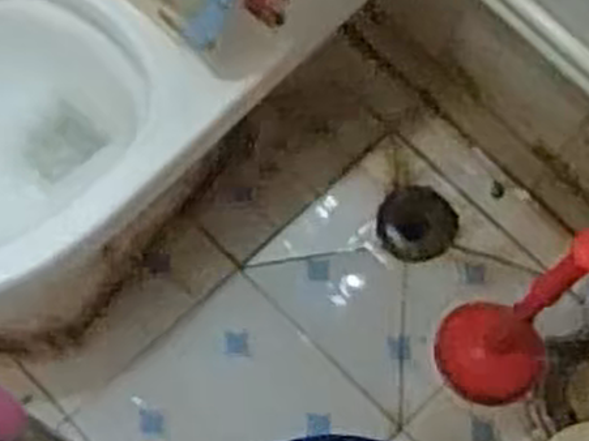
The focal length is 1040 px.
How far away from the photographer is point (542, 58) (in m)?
1.248

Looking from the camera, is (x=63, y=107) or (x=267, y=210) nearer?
(x=63, y=107)

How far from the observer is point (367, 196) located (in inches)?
59.36

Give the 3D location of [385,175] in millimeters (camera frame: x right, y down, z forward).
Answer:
(130, -64, 1516)

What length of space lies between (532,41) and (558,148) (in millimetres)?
158

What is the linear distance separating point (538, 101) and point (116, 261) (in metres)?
0.581

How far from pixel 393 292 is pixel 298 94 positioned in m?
0.320

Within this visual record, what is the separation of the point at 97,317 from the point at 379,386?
0.386 meters

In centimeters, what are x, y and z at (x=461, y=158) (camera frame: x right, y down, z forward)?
(23.8, -8.8, 152.0)

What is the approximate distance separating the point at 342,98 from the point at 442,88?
0.465ft

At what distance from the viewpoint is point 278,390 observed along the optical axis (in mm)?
1356

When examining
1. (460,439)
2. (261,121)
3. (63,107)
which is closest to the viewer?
(63,107)

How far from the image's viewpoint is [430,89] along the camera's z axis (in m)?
1.525

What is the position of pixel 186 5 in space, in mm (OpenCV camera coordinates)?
(-103, -203, 993)

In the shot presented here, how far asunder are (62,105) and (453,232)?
592 mm

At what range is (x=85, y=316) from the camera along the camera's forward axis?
1372 millimetres

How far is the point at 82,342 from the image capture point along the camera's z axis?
136.1 cm

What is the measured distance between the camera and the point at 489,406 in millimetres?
1396

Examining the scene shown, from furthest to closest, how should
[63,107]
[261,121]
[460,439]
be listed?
[261,121] > [460,439] > [63,107]

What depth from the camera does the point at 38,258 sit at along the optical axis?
101.2 cm

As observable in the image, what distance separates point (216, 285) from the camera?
1.414 meters

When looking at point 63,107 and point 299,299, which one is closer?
point 63,107

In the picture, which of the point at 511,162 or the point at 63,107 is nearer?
the point at 63,107
